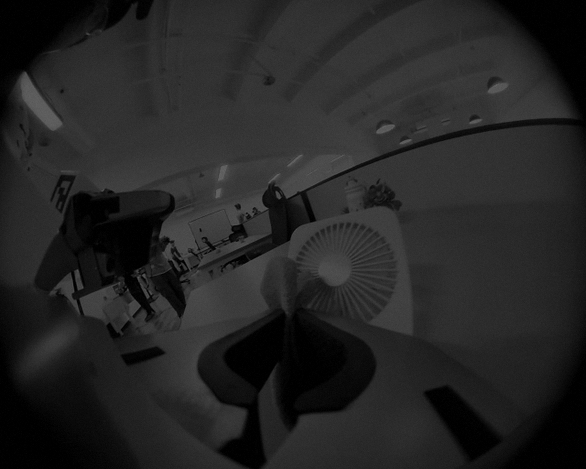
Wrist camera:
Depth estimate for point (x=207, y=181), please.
3.93 m

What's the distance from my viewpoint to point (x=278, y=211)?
0.96 m

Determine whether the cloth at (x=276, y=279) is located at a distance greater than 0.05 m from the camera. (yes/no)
yes

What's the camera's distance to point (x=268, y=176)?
5.13 m

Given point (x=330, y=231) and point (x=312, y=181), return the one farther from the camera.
point (x=312, y=181)

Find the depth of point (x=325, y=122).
3.26 m

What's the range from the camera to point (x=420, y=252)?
0.21 m

